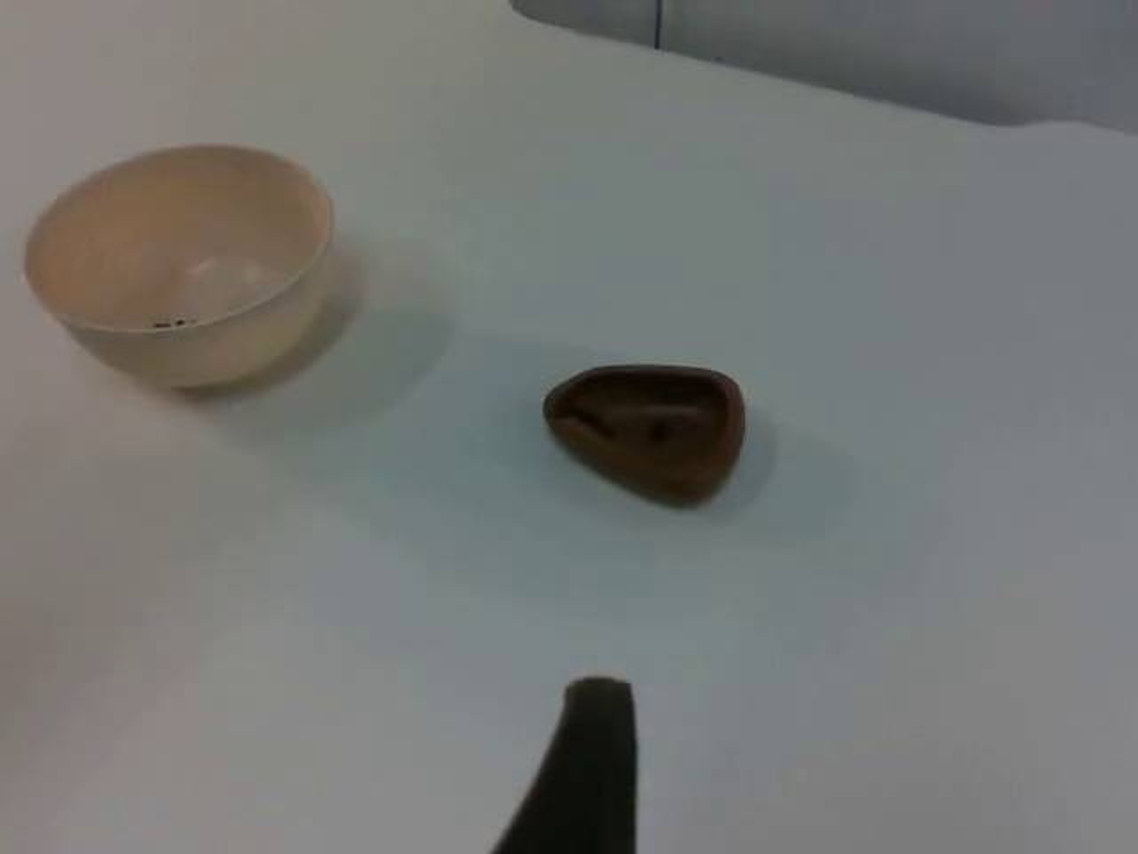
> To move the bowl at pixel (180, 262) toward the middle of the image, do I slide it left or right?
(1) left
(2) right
2
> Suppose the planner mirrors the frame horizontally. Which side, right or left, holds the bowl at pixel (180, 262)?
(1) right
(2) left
1
